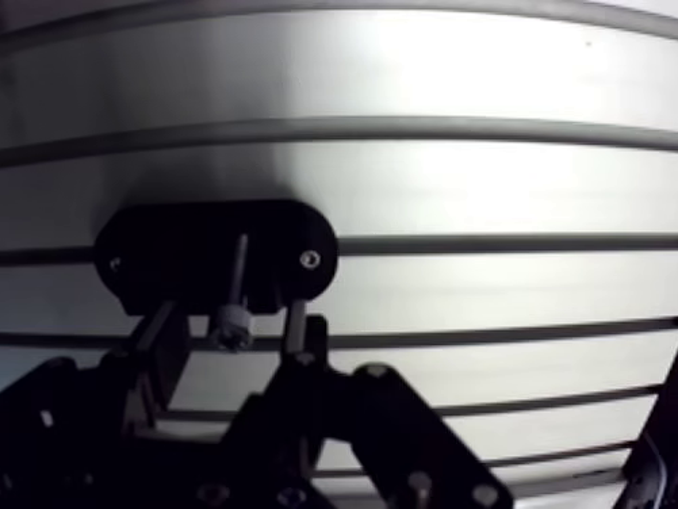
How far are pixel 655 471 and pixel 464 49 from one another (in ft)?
1.024

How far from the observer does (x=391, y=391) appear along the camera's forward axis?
0.120 metres

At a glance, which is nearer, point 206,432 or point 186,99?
point 186,99

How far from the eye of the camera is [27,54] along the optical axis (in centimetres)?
17.0

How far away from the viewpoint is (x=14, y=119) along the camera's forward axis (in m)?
0.182

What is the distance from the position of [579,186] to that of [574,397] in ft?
0.434

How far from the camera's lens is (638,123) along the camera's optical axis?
0.188 metres

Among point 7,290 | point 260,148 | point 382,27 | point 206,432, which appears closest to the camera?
point 382,27

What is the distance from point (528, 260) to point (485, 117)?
6.9cm

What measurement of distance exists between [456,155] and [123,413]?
0.493 ft

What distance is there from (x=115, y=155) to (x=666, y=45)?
232mm

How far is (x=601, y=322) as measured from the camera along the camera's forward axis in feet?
0.802

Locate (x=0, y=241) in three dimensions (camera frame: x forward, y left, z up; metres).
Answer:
(0.209, 0.161, 0.007)

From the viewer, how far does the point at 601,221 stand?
8.25 inches

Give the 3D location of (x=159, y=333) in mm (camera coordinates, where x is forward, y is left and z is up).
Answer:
(150, 54, -24)

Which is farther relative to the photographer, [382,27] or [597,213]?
[597,213]

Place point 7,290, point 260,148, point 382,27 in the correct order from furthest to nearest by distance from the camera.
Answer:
point 7,290
point 260,148
point 382,27

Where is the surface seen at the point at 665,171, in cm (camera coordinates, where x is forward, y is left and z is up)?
(19.8, -14.7, 3.8)

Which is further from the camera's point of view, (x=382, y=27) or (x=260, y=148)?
(x=260, y=148)

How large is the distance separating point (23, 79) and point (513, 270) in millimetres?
225

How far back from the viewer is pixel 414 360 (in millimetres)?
245

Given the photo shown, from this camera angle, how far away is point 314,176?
20.0 cm

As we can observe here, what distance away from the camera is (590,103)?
0.606 feet
